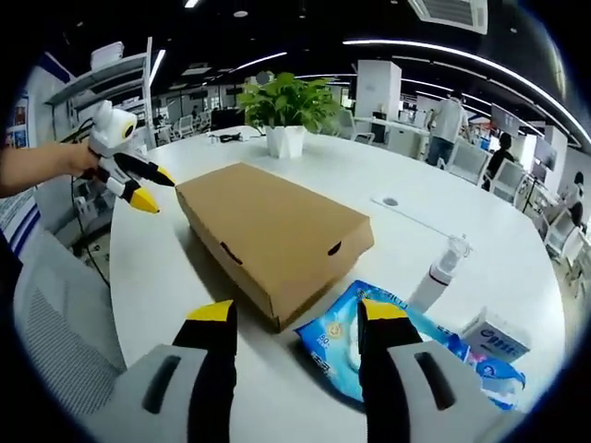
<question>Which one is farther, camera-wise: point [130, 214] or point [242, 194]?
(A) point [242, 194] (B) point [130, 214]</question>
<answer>B</answer>
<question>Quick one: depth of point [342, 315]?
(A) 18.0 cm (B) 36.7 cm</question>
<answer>A</answer>
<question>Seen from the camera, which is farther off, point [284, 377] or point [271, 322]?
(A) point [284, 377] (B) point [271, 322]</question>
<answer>B</answer>
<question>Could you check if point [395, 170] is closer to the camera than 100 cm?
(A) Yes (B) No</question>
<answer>A</answer>
